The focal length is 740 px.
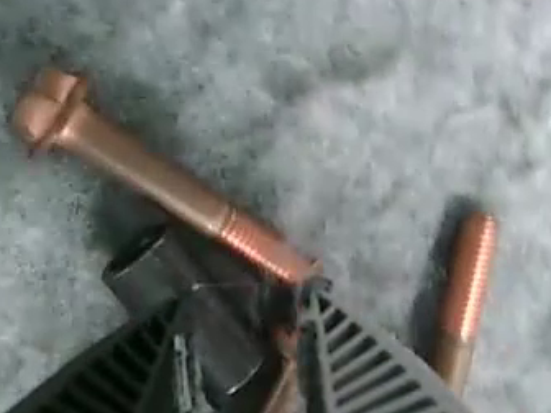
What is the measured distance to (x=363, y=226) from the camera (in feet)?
0.544

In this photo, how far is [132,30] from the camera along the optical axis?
14.7cm

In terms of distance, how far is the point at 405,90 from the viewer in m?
0.166

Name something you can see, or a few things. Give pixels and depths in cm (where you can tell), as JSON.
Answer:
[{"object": "black sleeve", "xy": [194, 307]}, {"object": "long bolt", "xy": [161, 184], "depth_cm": 14.2}]

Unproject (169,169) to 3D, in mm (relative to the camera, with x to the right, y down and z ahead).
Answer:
(-21, -7, 144)

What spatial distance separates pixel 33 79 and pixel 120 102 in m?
0.017

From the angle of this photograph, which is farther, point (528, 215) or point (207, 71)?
point (528, 215)

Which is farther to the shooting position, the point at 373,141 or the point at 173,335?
the point at 373,141

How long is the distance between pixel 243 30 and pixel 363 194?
0.044 meters

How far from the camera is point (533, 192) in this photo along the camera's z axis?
17.7 cm

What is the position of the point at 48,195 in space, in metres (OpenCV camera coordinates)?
(-0.045, -0.002, 0.145)

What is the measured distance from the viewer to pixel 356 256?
0.166 metres

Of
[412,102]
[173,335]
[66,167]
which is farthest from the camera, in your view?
[412,102]

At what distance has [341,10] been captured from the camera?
0.159m

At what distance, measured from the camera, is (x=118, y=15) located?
0.146 m

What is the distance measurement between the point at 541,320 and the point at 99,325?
0.104 metres

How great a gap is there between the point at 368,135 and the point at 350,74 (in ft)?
0.045

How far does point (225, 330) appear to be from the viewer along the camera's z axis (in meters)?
0.144
